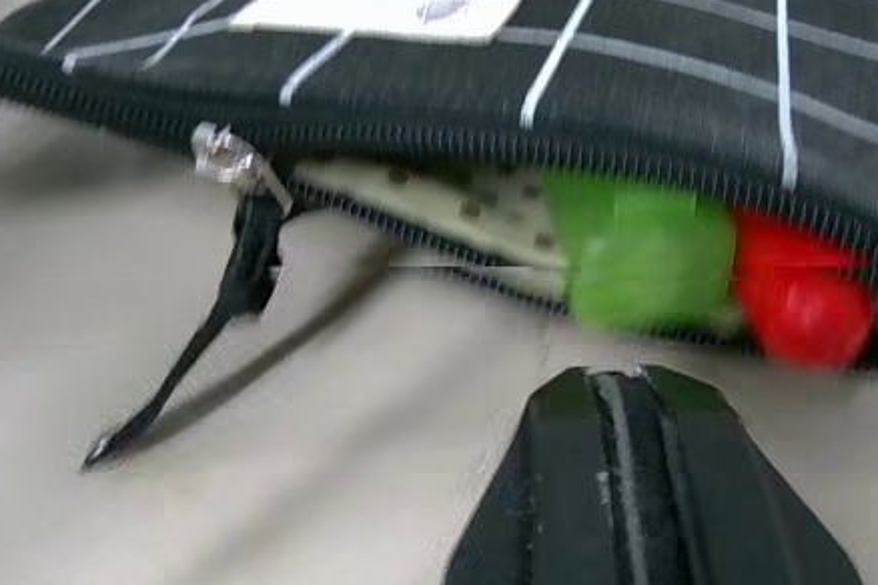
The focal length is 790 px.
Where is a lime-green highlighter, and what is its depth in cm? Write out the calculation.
Location: (650, 247)
Edge pixels: (564, 251), (732, 251)
Size in the image = 732 − 564 = 168 px
Real size ≈ 2.6 cm
Distance from the camera = focal length × real size / size in the image = 790 × 2.6 / 168 = 12.2 cm
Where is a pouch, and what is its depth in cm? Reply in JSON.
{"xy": [395, 87], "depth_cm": 12.8}
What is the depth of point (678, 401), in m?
0.079
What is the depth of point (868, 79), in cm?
14.1
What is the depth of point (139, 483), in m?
0.168
